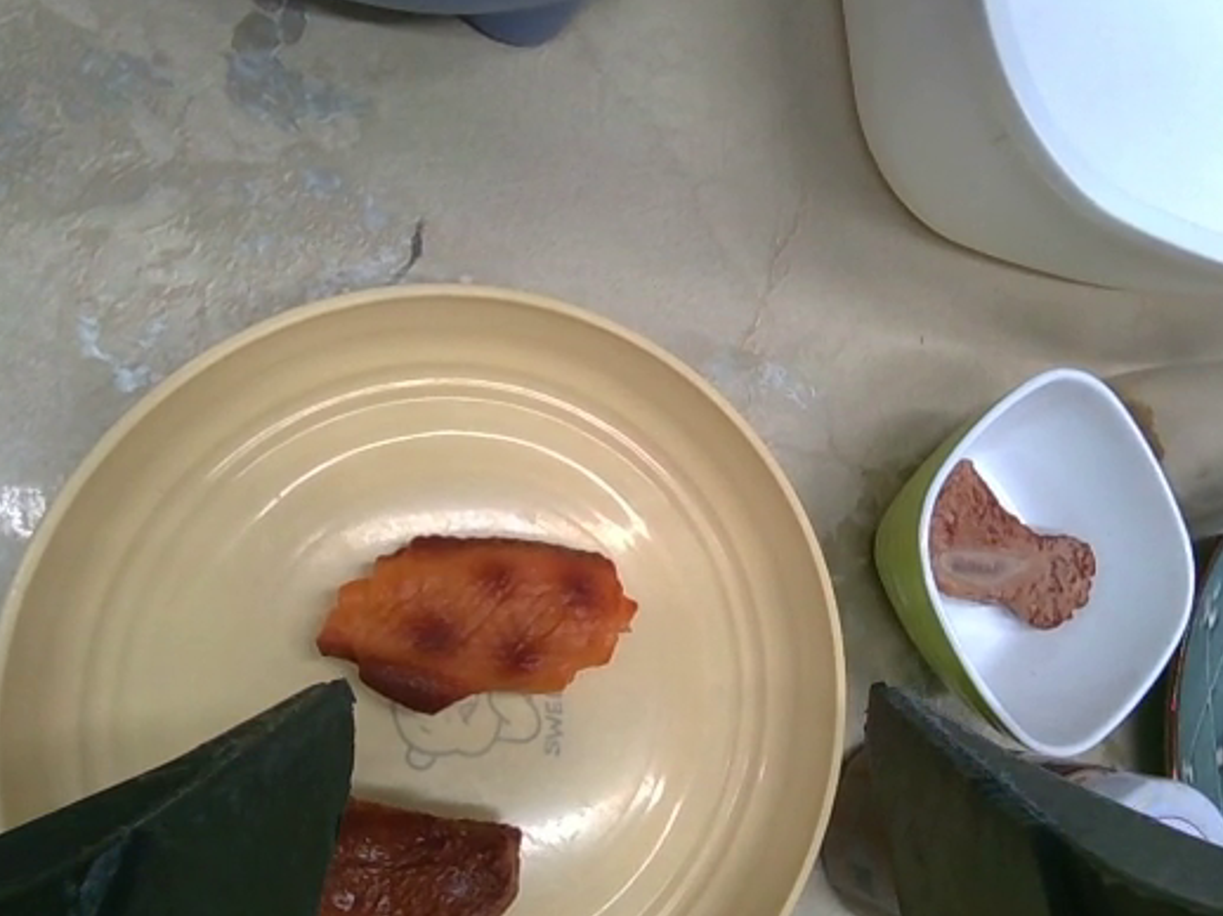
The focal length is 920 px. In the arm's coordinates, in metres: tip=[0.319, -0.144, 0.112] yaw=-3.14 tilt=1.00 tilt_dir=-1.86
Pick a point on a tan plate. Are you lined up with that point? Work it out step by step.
Tan plate: at (362, 423)
Spot straight below the gripper: (483, 681)
Offset right in the image: about -0.029 m
Offset up in the image: about 0.061 m
Image right, in the arm's axes = (cos(yaw), sin(yaw)) = (cos(-3.14), sin(-3.14)) = (-1.000, -0.002)
Image up, in the arm's axes = (-sin(yaw), cos(yaw)) = (0.002, -1.000)
Move = offset right * image right + offset up * image up = -0.029 * (-1.000, -0.002) + 0.061 * (0.002, -1.000) = (0.029, -0.061) m
Target = tip + move = (0.319, -0.144) + (0.029, -0.061) = (0.348, -0.205) m
Length of the move = sqrt(0.029^2 + (-0.061)^2) = 0.068 m
Lined up (within 0.02 m)? 0.068 >= 0.02, so no
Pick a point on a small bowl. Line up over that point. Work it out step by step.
Small bowl: at (1058, 449)
Spot straight below the gripper: (483, 681)
Offset right in the image: about 0.186 m
Offset up in the image: about 0.072 m
Image right, in the arm's axes = (cos(yaw), sin(yaw)) = (cos(-3.14), sin(-3.14)) = (-1.000, -0.002)
Image up, in the arm's axes = (-sin(yaw), cos(yaw)) = (0.002, -1.000)
Move = offset right * image right + offset up * image up = 0.186 * (-1.000, -0.002) + 0.072 * (0.002, -1.000) = (-0.186, -0.072) m
Target = tip + move = (0.319, -0.144) + (-0.186, -0.072) = (0.133, -0.216) m
Length of the move = sqrt((-0.186)^2 + (-0.072)^2) = 0.199 m
Already lined up (within 0.02 m)? 0.199 >= 0.02, so no
